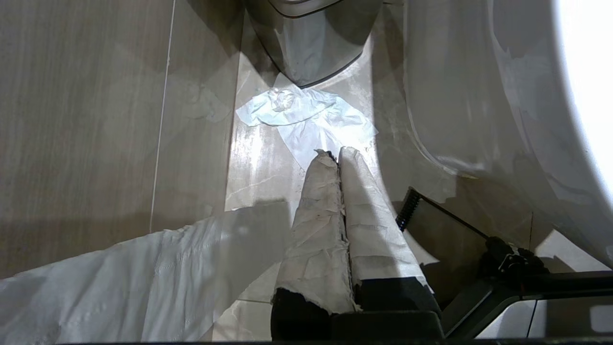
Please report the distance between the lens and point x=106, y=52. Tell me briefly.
The estimated depth of point x=106, y=52 from the camera is 25 centimetres.
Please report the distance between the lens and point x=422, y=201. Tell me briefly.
The estimated depth of point x=422, y=201 from the camera is 61 centimetres.
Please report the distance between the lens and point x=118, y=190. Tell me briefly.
The estimated depth of point x=118, y=190 from the camera is 29 centimetres.
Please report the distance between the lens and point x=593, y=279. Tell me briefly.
The estimated depth of point x=593, y=279 from the camera is 39 centimetres.
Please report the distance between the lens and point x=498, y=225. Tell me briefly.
The estimated depth of point x=498, y=225 from the camera is 61 centimetres.
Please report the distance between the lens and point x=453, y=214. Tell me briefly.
The estimated depth of point x=453, y=214 from the camera is 60 centimetres.
